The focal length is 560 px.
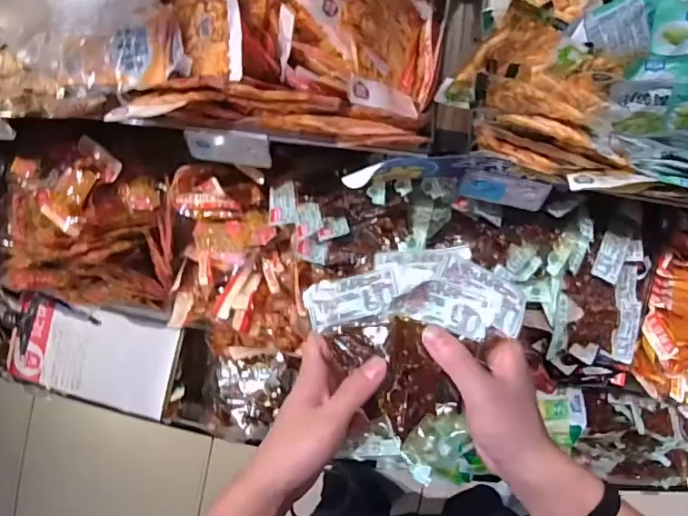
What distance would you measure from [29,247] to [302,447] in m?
0.522

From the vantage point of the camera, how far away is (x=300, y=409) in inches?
15.11

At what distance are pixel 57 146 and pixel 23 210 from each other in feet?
0.331

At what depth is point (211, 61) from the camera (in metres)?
0.480

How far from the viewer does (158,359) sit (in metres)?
0.849

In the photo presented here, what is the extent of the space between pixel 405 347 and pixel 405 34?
0.863ft

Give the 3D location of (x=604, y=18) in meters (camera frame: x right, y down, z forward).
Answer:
(0.222, -0.200, 0.403)

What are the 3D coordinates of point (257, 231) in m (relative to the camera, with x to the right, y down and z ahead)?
(-0.100, -0.031, 0.641)

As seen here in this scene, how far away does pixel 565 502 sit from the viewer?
35.7cm

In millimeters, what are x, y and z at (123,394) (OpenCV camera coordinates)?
(-348, 219, 824)

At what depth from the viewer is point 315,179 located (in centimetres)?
62.3

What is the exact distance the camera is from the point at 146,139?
2.167ft

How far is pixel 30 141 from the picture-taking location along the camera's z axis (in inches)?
26.80

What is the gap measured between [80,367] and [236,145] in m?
0.542

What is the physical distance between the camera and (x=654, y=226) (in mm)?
620

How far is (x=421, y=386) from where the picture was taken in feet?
1.227
